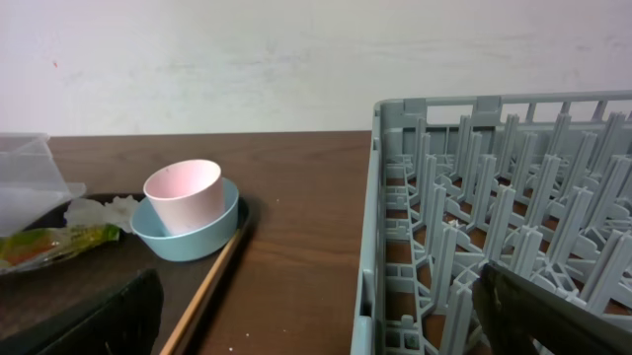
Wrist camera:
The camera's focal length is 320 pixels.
<question>is the light-blue bowl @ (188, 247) left of the jaws
Return JSON.</question>
<answer>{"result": true}</answer>
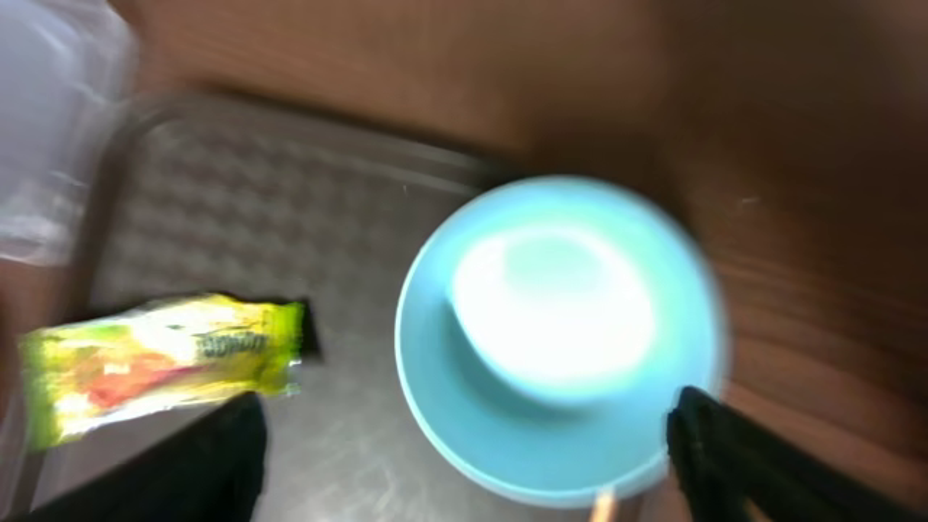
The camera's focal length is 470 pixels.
<question>is the brown tray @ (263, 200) left of the jaws
Return JSON.</question>
<answer>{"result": true}</answer>
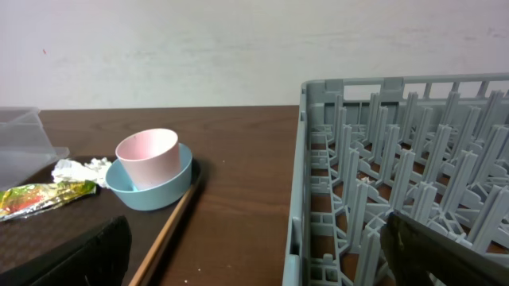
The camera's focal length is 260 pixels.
<question>is the brown tray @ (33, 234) left of the jaws
Return JSON.</question>
<answer>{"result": true}</answer>
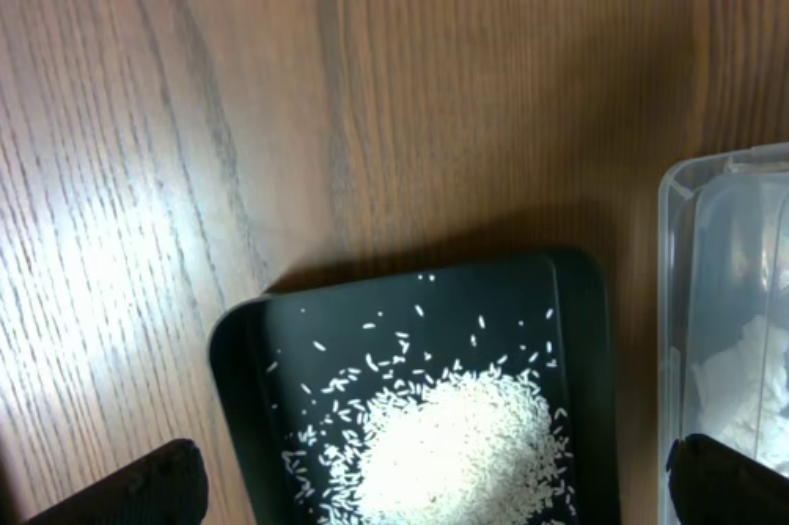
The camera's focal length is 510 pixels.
<question>is the black tray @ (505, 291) left of the jaws
Return JSON.</question>
<answer>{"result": false}</answer>
